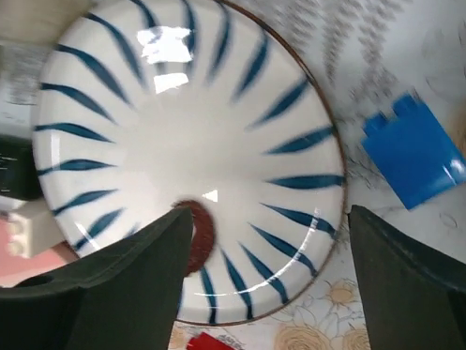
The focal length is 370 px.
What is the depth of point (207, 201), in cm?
22.6
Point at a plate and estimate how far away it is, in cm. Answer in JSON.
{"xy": [175, 102], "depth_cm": 21.4}
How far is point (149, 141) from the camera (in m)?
0.23
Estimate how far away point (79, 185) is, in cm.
25.0
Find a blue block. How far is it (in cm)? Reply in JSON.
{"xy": [409, 147], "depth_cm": 15.8}
